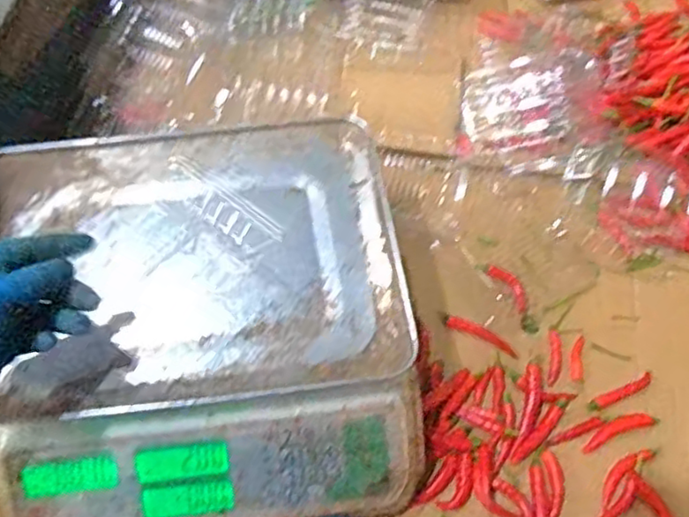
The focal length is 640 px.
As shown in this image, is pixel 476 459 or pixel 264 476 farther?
pixel 476 459

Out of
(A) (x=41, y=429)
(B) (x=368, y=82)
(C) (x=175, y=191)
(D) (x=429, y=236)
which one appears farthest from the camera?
(B) (x=368, y=82)

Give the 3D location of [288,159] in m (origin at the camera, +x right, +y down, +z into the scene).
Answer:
(-0.049, -0.083, 0.551)

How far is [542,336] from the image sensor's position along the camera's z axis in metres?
0.603

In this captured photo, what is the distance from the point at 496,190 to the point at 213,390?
36.4 cm

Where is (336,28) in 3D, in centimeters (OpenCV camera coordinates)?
(-1.1, -25.7, 75.0)

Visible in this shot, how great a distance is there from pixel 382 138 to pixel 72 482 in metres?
0.433

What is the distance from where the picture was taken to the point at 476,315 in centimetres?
60.8

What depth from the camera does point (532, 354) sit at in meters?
0.593

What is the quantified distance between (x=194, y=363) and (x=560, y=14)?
0.579 metres

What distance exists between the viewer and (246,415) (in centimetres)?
46.4

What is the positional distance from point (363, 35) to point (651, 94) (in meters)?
0.310

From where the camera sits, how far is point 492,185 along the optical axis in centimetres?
66.7

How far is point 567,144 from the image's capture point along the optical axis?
2.145 feet

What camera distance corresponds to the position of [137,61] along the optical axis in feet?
2.330

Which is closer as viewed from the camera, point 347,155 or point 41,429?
point 41,429

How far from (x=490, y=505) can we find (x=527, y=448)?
59 millimetres

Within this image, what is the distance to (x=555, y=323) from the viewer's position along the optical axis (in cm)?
61.0

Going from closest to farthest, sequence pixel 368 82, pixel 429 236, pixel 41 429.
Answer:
pixel 41 429 → pixel 429 236 → pixel 368 82

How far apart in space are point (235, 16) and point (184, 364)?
1.464 feet

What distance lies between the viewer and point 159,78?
709 mm

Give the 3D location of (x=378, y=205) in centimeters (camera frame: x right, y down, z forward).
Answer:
(2.7, -4.2, 53.0)

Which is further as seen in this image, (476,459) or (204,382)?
(476,459)
